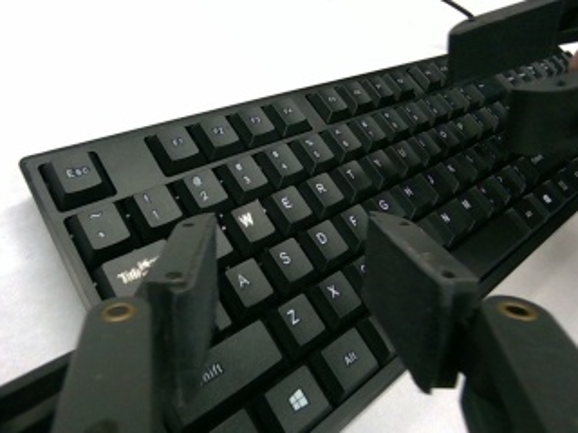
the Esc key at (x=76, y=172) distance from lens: 12.5 cm.
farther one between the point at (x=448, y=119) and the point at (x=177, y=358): The point at (x=448, y=119).
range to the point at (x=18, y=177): 13.8 cm.
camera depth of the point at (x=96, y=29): 19.2 cm.
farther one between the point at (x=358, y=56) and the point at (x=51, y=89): The point at (x=358, y=56).
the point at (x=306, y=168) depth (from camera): 17.1 cm.
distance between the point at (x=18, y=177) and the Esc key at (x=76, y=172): 3.3 cm.
